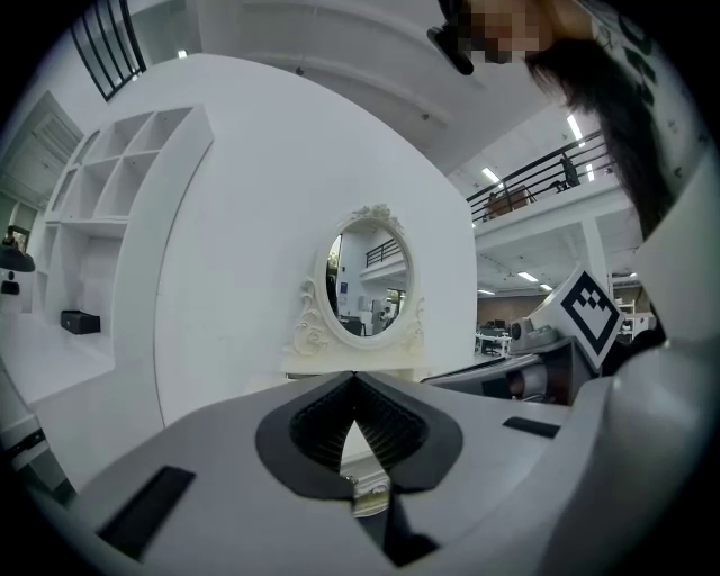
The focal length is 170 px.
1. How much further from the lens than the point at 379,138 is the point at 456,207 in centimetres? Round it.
17 cm
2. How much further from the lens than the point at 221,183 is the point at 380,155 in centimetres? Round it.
30 cm
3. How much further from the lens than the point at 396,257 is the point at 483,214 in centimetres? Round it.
182 cm
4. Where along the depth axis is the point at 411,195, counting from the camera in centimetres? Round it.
93 cm
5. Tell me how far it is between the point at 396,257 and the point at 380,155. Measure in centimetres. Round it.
66 cm
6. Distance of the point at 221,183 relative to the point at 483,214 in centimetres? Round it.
381 cm
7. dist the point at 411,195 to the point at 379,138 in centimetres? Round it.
46 cm
